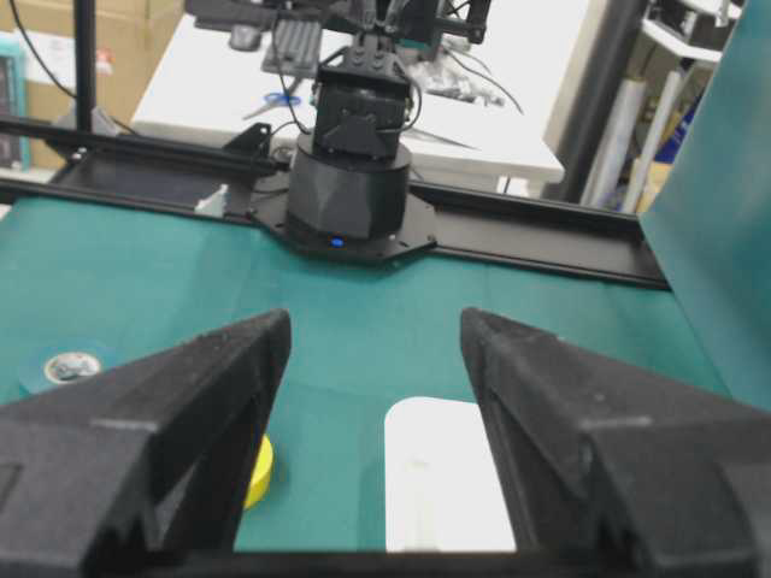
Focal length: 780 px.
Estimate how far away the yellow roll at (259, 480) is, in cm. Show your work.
Real size: about 4.1 cm
Edges: (254, 504), (269, 442)
Apparent size = sqrt((269 - 254)^2 + (504 - 442)^2) = 64 px
Depth = focal length * real size / apparent size = 780 * 4.1 / 64 = 50.0 cm
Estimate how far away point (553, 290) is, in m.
0.82
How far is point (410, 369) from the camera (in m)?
0.65
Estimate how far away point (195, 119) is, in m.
1.24
